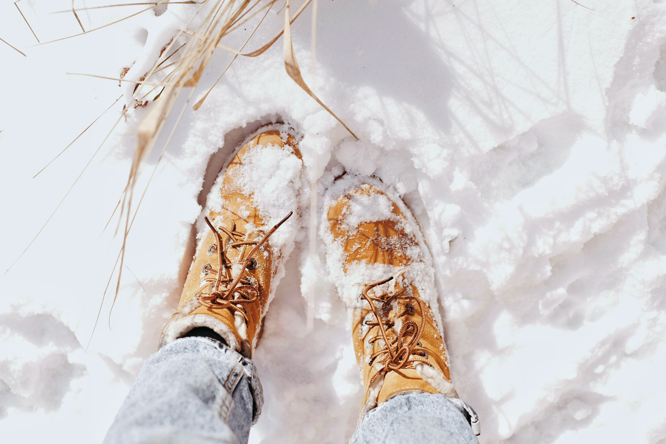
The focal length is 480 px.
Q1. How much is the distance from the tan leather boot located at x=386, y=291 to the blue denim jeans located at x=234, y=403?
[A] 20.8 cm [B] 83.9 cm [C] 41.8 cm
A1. A

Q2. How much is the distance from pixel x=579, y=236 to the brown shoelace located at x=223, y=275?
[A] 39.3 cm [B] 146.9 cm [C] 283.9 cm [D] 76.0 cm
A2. A

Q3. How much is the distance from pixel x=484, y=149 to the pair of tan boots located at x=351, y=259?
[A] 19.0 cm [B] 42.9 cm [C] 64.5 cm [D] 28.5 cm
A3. A

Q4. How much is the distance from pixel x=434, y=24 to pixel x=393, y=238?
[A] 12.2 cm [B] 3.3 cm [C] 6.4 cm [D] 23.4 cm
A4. D

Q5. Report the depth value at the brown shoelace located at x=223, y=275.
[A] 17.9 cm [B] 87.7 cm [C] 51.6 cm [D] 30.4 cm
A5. C

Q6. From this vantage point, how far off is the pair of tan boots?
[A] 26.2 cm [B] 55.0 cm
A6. B

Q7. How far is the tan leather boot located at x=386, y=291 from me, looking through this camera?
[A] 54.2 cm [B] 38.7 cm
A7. A

